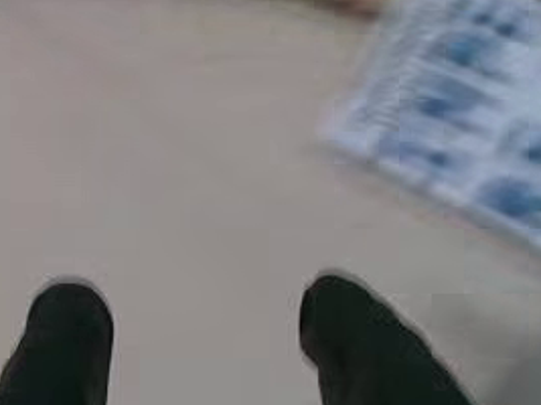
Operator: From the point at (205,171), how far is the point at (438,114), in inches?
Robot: Around 5.4 inches.
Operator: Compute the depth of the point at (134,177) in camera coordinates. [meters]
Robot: Roughly 0.450 meters from the viewpoint.
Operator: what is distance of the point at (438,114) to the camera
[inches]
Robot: I'd say 19.2 inches.
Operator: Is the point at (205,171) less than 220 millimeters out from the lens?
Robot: No.
